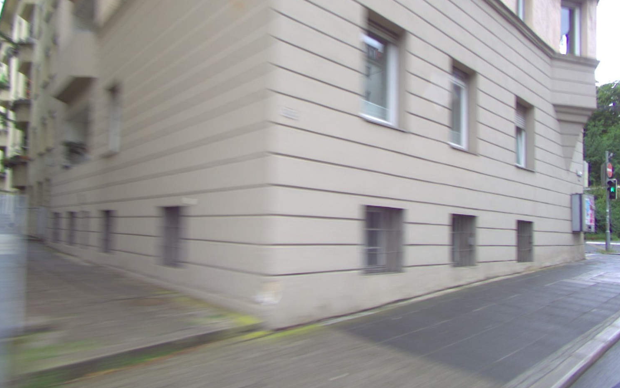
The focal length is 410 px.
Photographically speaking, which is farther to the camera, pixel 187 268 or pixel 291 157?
pixel 187 268

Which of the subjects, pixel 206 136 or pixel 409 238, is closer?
pixel 206 136

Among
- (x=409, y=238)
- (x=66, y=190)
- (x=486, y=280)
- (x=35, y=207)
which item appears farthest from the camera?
(x=35, y=207)

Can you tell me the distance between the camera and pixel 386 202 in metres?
6.13

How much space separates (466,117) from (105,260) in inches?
319

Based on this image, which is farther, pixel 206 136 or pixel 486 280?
pixel 486 280

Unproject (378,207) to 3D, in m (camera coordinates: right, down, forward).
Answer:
(1.01, 0.20, 6.32)

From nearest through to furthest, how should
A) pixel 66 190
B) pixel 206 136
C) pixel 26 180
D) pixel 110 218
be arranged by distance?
1. pixel 206 136
2. pixel 110 218
3. pixel 66 190
4. pixel 26 180

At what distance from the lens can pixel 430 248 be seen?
6.96 meters

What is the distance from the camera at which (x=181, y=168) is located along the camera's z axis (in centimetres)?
624

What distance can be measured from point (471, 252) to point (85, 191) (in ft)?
29.9

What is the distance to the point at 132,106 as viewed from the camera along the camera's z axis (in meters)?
7.95

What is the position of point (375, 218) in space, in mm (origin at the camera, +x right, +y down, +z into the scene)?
(1064, 387, 6947)

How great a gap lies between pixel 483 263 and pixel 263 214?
5333 millimetres

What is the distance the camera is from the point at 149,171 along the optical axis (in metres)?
7.14

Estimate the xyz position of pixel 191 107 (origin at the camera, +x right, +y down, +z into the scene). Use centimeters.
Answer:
(-182, -127, 617)

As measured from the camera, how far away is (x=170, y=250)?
21.7 ft

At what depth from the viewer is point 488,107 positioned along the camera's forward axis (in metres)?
8.69

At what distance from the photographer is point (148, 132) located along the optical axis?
7266mm

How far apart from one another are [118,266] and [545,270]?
30.5 feet

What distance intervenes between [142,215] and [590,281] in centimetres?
856

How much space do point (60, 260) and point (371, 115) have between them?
8.27 meters

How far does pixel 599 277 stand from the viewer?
890cm
